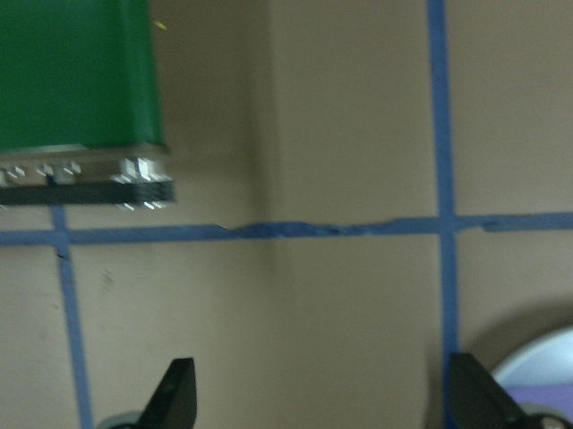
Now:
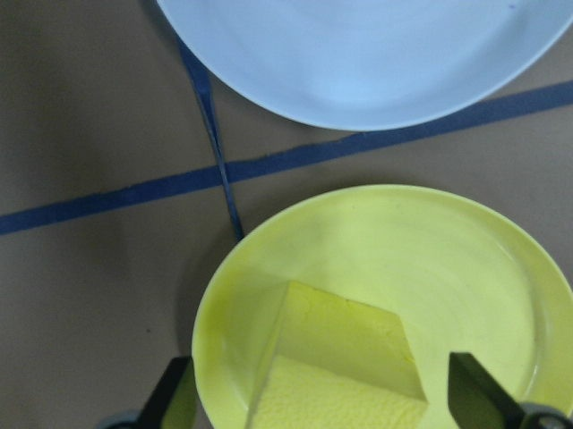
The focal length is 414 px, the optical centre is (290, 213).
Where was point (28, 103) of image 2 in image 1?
out of view
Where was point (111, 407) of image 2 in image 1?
out of view
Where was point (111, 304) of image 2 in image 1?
out of view
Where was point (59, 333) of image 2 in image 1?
out of view
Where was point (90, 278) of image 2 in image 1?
out of view
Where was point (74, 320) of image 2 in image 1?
out of view
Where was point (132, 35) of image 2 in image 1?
out of view
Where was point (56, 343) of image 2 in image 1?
out of view
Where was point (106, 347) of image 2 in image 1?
out of view
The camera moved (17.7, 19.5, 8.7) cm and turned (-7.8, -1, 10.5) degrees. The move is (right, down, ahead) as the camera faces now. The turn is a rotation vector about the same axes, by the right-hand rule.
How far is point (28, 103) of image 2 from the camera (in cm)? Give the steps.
Same point in image 1: out of view, so can't triangulate
Depth by eye ≈ 20.2 cm
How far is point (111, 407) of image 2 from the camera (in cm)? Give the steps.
Same point in image 1: out of view, so can't triangulate
Depth by eye ≈ 24.8 cm
